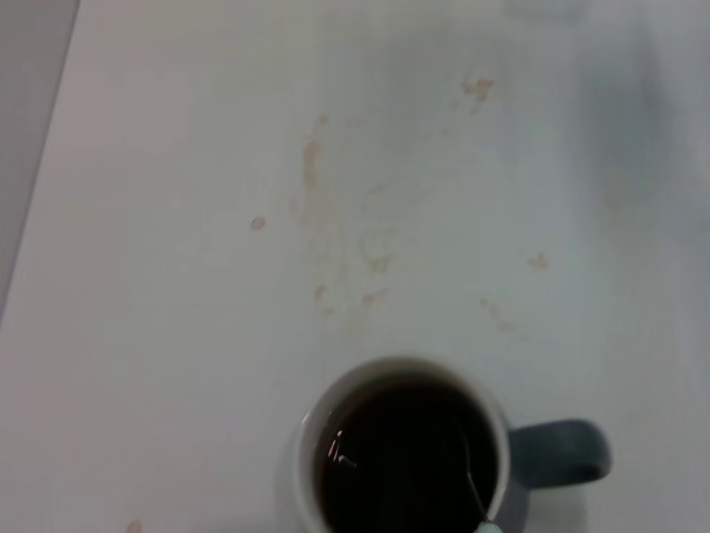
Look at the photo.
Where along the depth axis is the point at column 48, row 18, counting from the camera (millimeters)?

The depth is 504 mm.

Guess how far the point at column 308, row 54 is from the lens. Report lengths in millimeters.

The point at column 308, row 54 sits about 457 mm away.

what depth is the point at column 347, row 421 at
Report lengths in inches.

The depth is 12.6 in.

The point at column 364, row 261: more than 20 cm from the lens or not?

yes

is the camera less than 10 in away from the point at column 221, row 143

no

